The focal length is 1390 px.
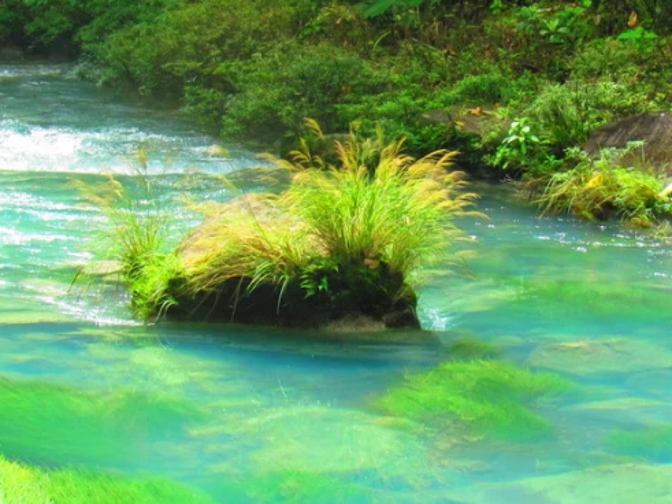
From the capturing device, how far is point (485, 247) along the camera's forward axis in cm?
847

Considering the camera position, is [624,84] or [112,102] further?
[112,102]

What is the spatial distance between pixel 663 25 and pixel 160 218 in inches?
247

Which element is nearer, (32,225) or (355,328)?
(355,328)

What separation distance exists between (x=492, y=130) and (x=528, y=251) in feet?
8.25

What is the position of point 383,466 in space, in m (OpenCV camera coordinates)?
(0.16, 0.70, 4.51)

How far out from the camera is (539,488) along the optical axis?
13.9 ft

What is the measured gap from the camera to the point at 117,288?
7045 mm

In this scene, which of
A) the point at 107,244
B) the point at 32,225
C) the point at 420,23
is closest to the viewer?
the point at 107,244

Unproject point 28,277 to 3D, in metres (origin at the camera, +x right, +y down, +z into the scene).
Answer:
(-1.58, 0.13, 7.33)

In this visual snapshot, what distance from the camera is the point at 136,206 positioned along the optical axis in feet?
28.8

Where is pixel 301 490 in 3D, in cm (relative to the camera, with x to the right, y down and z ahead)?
(-10, 74, 431)

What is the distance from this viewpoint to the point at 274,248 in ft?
21.0

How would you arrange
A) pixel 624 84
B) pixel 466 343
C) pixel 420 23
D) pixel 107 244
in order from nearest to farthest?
pixel 466 343
pixel 107 244
pixel 624 84
pixel 420 23

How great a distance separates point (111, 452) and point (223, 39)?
31.3ft

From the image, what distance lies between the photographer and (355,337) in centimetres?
626

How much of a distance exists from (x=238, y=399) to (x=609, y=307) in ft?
7.47

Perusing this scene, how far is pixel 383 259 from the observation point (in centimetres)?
639

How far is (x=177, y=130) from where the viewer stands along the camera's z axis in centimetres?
1284

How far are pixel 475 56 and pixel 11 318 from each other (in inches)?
264

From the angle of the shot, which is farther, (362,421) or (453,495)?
(362,421)

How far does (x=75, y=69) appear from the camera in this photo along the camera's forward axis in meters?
17.1

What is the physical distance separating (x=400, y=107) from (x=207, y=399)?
607 cm
